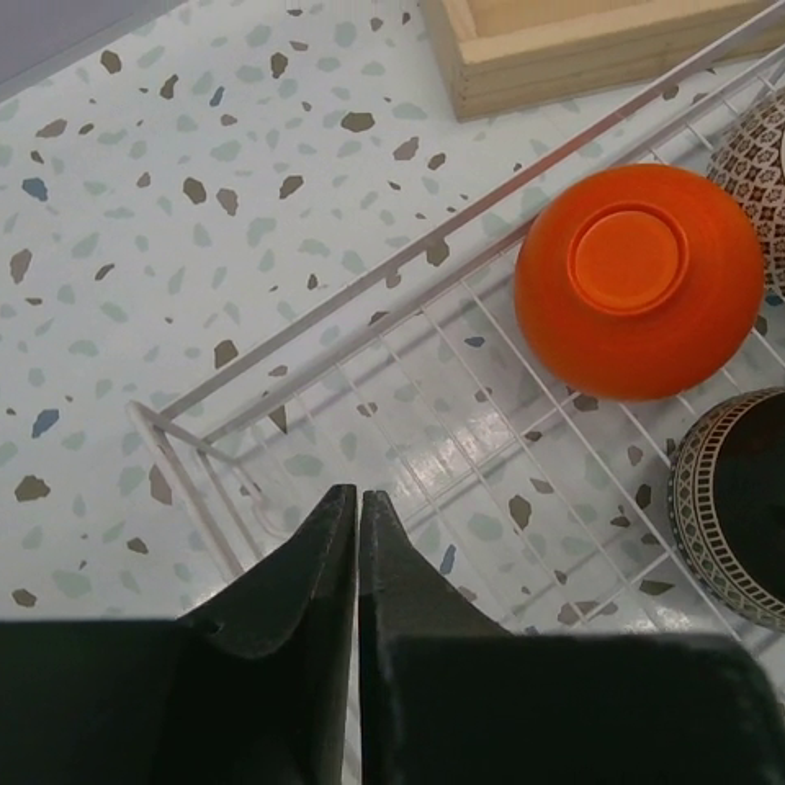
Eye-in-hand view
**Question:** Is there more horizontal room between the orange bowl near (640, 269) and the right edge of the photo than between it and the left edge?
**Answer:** No

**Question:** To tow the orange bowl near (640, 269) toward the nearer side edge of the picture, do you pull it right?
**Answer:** Yes

